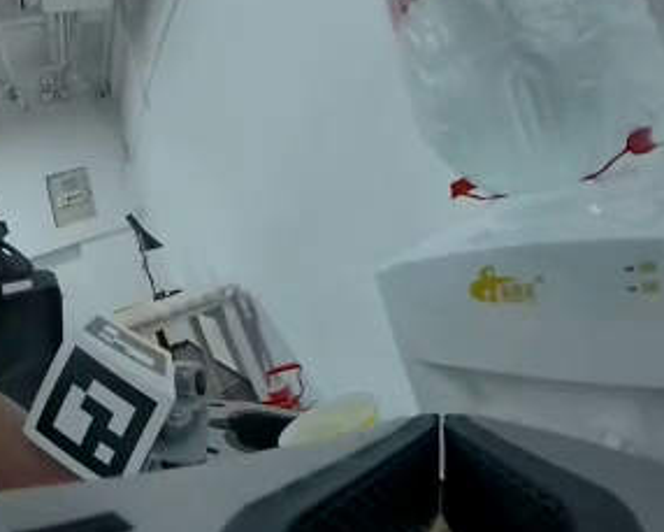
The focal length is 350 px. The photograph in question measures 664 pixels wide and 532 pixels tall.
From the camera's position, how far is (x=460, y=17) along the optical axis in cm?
21.7

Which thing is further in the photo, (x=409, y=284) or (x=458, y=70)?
(x=409, y=284)

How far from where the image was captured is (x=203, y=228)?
5.906 feet

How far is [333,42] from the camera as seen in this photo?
2.245 ft

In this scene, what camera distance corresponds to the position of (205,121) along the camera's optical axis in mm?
1397

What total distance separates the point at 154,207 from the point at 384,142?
2609mm

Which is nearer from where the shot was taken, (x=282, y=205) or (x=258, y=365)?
(x=282, y=205)

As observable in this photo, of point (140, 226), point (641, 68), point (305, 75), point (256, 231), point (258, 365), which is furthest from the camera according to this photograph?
point (140, 226)

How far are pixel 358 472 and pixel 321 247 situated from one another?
0.89 m

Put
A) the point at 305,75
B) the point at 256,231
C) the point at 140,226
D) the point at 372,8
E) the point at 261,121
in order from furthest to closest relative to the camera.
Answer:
the point at 140,226, the point at 256,231, the point at 261,121, the point at 305,75, the point at 372,8

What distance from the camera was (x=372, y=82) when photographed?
62.9 centimetres

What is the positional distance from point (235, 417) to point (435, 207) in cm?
48.4

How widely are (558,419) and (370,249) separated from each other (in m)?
0.58

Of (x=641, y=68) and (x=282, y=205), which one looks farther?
(x=282, y=205)

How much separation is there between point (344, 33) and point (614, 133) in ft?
2.03

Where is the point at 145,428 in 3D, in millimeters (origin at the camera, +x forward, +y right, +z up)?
(169, -95, -79)

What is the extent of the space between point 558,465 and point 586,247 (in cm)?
14.8

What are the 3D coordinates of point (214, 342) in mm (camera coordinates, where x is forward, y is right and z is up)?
(2452, -799, -512)

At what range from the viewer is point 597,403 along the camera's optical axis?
0.714 ft

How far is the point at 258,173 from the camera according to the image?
1127 mm

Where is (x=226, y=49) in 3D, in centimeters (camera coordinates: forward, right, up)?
(109.3, -39.2, 70.2)

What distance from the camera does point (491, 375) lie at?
11.85 inches

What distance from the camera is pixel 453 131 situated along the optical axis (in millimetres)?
288
